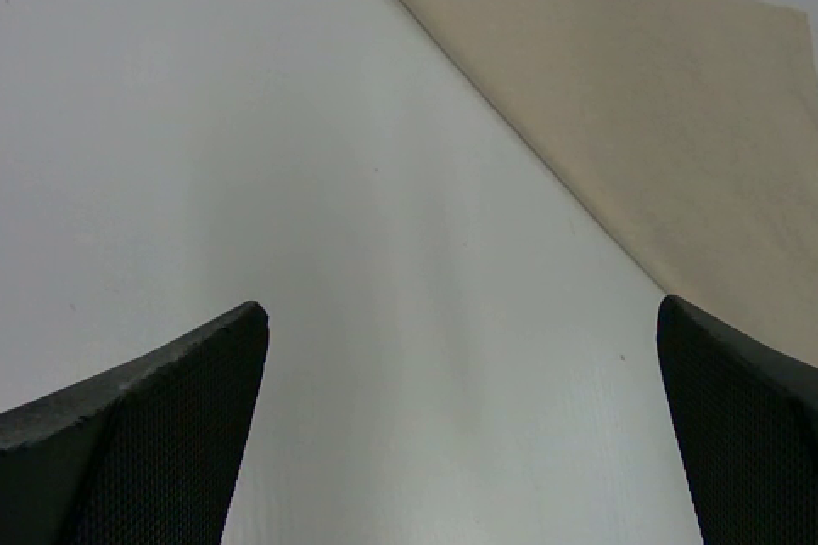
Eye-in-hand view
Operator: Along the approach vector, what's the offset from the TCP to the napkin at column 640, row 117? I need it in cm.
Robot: Close to 32.1 cm.
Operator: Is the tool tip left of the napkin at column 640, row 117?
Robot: yes
